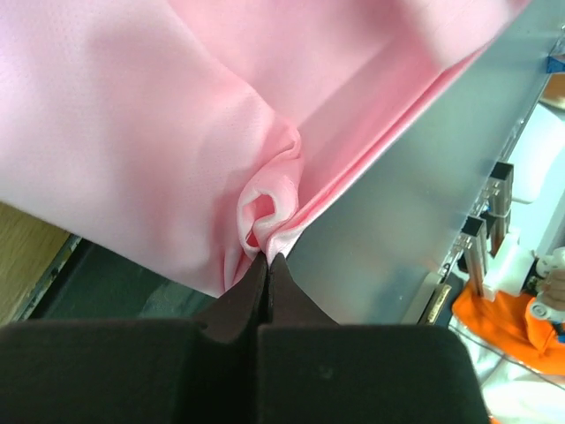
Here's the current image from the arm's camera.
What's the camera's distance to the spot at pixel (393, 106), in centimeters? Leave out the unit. 14.6
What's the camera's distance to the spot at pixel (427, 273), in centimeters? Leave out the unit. 50.9
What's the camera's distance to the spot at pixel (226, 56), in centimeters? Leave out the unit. 14.0
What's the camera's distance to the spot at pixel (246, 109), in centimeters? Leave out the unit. 14.3
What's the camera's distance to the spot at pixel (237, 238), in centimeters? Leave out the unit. 15.3
